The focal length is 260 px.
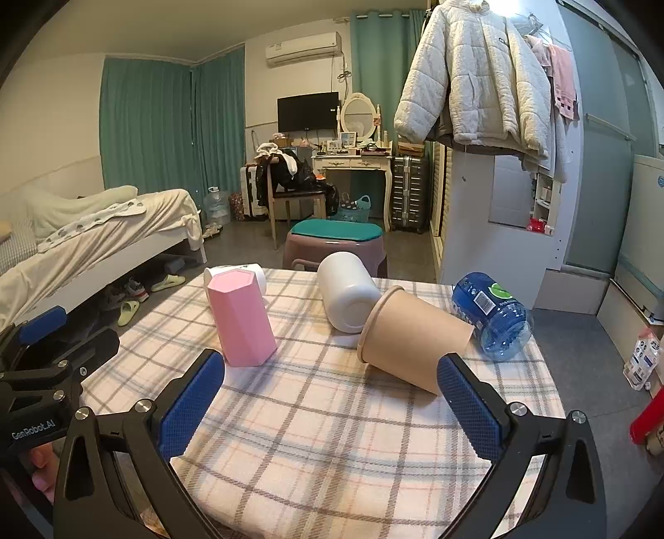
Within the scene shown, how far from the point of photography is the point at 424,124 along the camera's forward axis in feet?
2.52

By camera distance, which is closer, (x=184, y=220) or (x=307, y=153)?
(x=184, y=220)

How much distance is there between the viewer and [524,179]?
7.494ft

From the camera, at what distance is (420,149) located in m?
1.98

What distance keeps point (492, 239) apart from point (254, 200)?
2.48 m

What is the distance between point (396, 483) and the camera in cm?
14.3

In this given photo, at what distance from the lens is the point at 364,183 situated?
245.9 centimetres

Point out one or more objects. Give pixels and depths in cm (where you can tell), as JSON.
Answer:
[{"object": "plain white cup", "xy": [347, 292], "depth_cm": 28.6}, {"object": "blue water bottle", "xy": [491, 313]}, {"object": "pink hexagonal cup", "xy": [242, 317], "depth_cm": 24.0}, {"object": "tan paper cup", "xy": [411, 336], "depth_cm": 20.4}]

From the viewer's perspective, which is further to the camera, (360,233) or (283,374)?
(360,233)

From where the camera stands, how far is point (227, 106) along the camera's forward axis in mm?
2742

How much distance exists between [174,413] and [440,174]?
2151 mm

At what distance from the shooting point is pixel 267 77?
237.5cm

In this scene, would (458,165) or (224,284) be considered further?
(458,165)

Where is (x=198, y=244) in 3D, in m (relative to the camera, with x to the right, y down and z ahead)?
(-0.970, -0.250, 1.666)

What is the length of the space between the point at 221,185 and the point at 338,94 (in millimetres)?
2076

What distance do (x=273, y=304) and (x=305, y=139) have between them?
277.2 centimetres

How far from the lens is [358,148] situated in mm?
2217

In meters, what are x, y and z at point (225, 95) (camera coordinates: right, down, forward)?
(-1.484, -2.557, 2.662)
